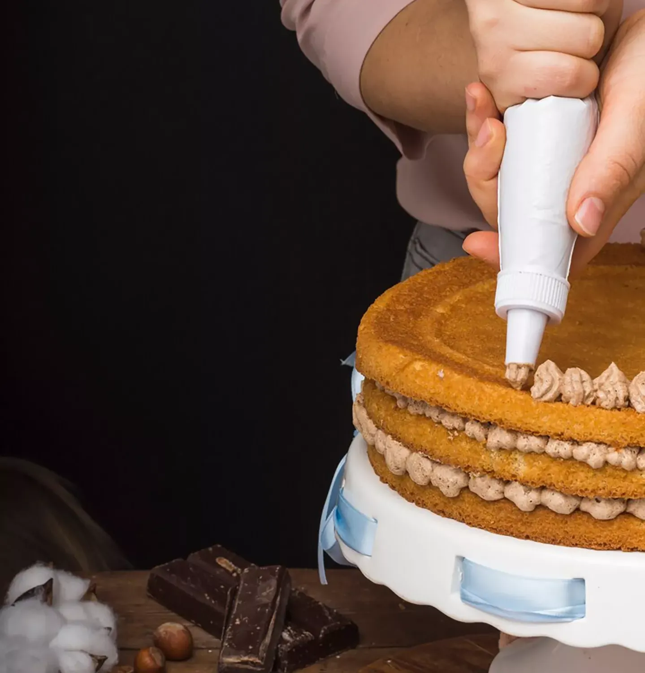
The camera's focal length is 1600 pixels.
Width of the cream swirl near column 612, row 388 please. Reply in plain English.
The width of the cream swirl near column 612, row 388 is 1.6 cm.
